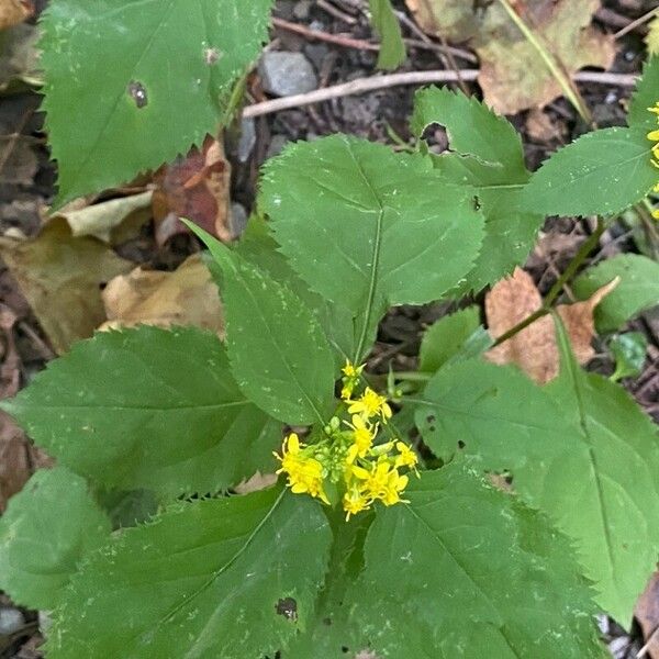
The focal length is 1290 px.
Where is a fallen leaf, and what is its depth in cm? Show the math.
Pixel: (542, 330)
Endpoints: (487, 317), (593, 335)
Size in the image = sqrt((593 - 487)^2 + (335 - 317)^2) = 108 px
True size: about 4.5 cm
Distance from the camera = focal length * true size / size in the image = 1290 * 4.5 / 108 = 53.8 cm
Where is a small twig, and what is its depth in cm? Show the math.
Pixel: (404, 79)
Endpoints: (243, 112), (635, 76)
Size in the image = sqrt((635 - 243)^2 + (112 - 76)^2) = 394 px
True size: about 16.8 cm
Distance from the camera = focal length * true size / size in the image = 1290 * 16.8 / 394 = 55.0 cm
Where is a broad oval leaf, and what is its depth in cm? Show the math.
Pixel: (370, 225)
Endpoints: (263, 177), (467, 271)
Size in the image = sqrt((467 - 263)^2 + (271 - 177)^2) = 225 px
True size: about 6.7 cm
Distance from the camera = focal length * true size / size in the image = 1290 * 6.7 / 225 = 38.4 cm
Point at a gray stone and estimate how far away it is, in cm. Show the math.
Pixel: (287, 74)
Endpoints: (258, 66), (317, 81)
Size in the image = sqrt((317 - 258)^2 + (81 - 66)^2) = 61 px
True size: about 2.6 cm
Distance from the camera = focal length * true size / size in the image = 1290 * 2.6 / 61 = 55.0 cm
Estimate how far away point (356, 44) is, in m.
0.555
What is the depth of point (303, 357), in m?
0.354
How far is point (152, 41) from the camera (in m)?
0.380
